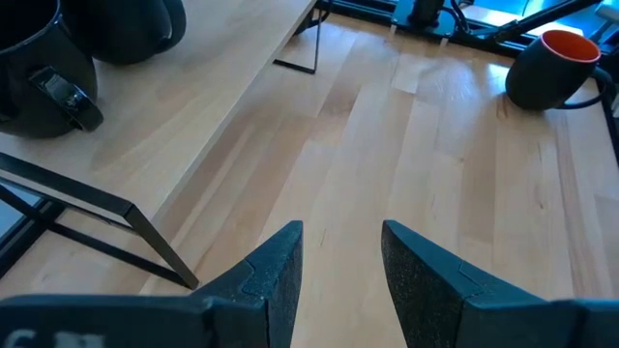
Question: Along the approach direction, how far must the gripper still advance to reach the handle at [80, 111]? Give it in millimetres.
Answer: 133 millimetres

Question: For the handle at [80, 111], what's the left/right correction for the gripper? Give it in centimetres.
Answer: left by 18.0 centimetres

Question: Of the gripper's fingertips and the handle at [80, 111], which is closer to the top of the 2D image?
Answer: the handle at [80, 111]

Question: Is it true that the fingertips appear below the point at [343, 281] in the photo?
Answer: no

